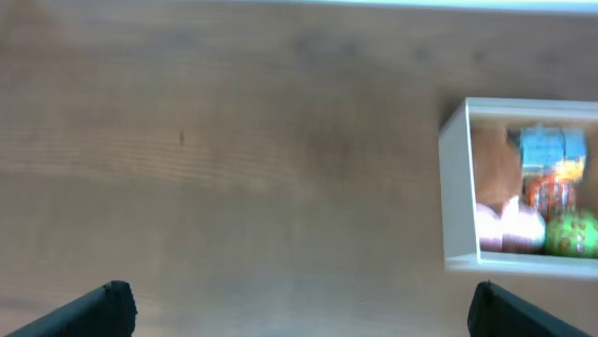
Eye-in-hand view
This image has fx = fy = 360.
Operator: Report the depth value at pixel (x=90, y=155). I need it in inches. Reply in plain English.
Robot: The camera is separated from pixel (x=90, y=155) by 21.1 inches.
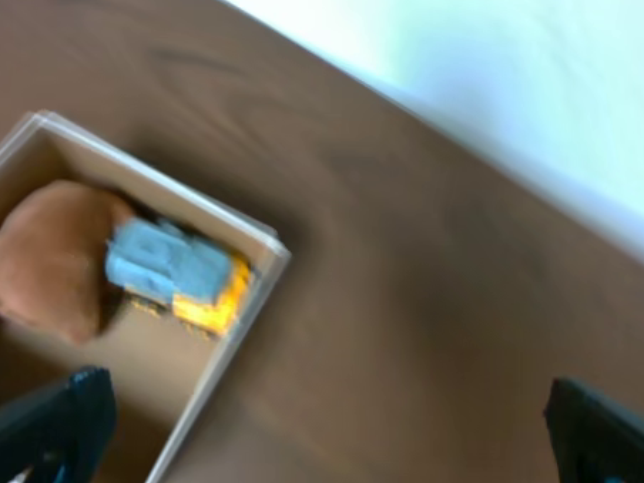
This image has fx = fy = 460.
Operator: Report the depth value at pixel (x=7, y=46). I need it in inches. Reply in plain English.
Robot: The camera is separated from pixel (x=7, y=46) by 17.0 inches.
